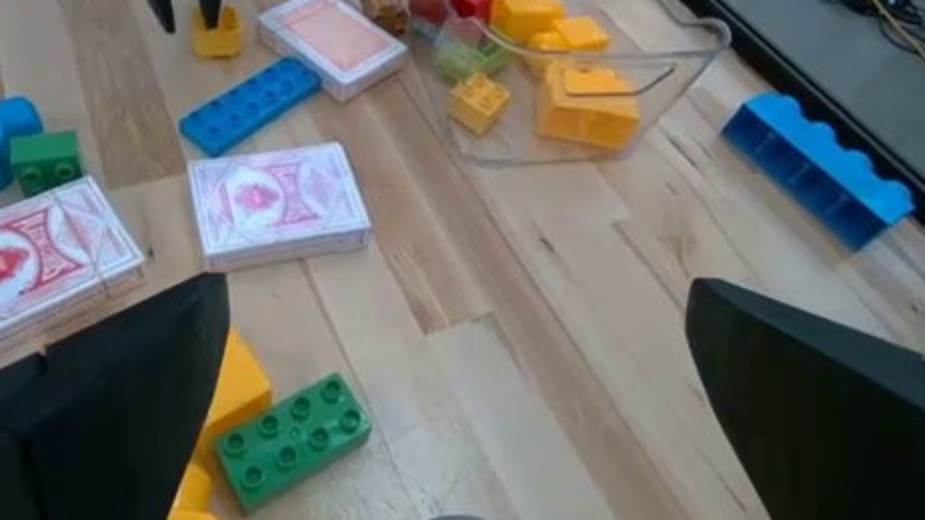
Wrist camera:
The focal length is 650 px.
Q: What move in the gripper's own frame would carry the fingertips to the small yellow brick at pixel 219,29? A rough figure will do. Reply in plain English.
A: 5 inches left, 0 inches up and 15 inches forward to reach the small yellow brick at pixel 219,29.
